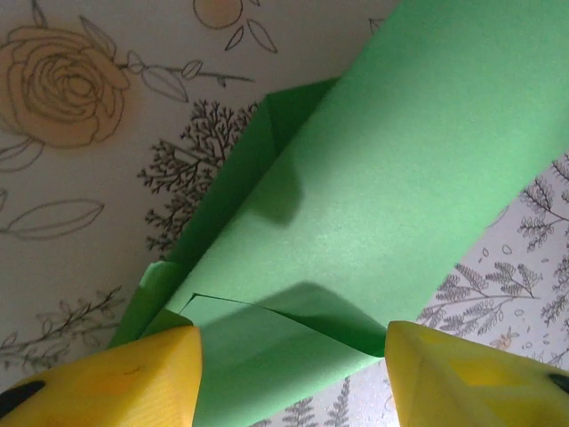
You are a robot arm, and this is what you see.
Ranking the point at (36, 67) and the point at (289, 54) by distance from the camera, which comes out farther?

The point at (289, 54), it's more distant.

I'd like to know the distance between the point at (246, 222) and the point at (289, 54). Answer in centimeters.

They're about 4.9 centimeters apart.

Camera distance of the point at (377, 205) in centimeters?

Close to 9.8 centimeters.

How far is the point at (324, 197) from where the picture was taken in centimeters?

I'd say 9.3 centimeters.

